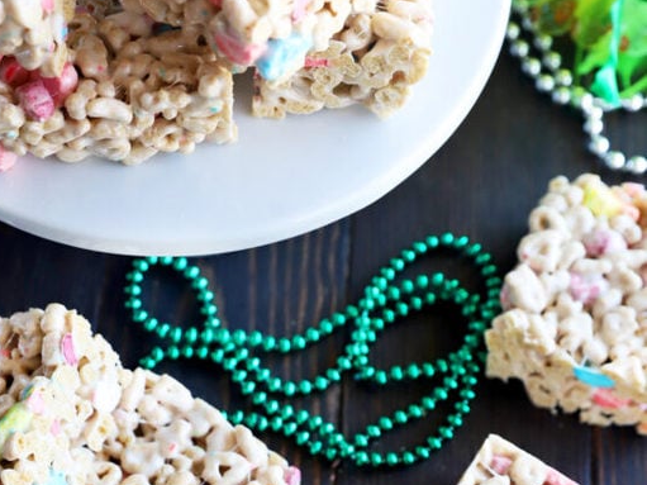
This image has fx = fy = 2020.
Prompt: What distance separates pixel <23, 107> from the green beaded necklace @ <350, 361>?
Response: Approx. 14.3 centimeters

Prompt: pixel <23, 107> vs pixel <194, 333>, which is further away
Response: Pixel <194, 333>

Prompt: Camera-to-green beaded necklace @ <350, 361> range?
Response: Approx. 56.8 centimeters

Prompt: How far into the scene is pixel <114, 448>, counting from the camera?
Response: Approx. 52.2 centimeters

Prompt: So how far away from us is pixel <184, 243> in this picture?
Response: Approx. 47.1 centimeters

